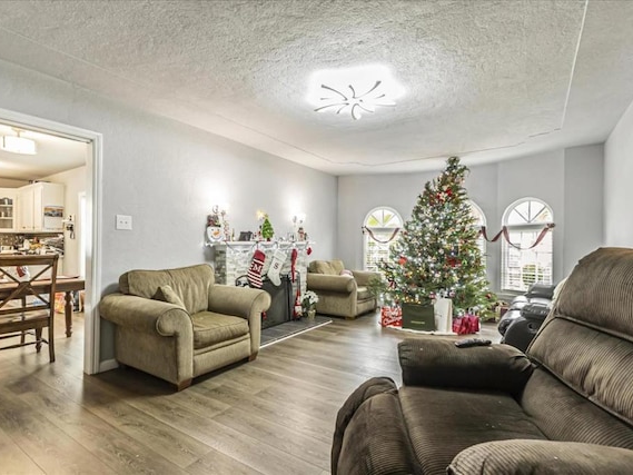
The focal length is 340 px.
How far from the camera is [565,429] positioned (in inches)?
43.2

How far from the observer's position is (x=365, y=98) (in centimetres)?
305

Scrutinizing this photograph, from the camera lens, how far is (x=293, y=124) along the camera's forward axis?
3.78 metres

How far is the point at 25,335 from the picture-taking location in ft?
12.5

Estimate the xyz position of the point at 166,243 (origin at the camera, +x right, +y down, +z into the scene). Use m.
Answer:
(-1.62, 0.06, 3.65)

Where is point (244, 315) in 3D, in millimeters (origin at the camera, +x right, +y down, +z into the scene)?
(-723, 781, 3385)

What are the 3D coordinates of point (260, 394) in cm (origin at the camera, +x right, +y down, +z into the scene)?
(-44, 124, 266)

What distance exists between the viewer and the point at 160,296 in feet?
10.1

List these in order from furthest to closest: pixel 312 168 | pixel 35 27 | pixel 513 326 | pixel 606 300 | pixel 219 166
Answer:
pixel 312 168 → pixel 219 166 → pixel 513 326 → pixel 35 27 → pixel 606 300

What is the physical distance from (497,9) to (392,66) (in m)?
0.78

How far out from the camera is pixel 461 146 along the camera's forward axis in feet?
15.0

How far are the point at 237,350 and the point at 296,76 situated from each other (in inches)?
97.6

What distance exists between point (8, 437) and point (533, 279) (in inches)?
241

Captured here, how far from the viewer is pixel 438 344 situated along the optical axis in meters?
1.60

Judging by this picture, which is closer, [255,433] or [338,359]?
[255,433]

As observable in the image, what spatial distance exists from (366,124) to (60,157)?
4.87 metres

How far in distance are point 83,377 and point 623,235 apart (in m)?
5.38

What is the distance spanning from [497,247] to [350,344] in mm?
3198

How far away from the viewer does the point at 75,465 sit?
5.99ft

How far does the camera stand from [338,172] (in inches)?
258

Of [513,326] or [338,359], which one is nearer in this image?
[513,326]

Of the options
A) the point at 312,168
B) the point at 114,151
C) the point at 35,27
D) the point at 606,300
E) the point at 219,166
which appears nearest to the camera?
the point at 606,300

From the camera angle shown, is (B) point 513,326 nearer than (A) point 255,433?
No
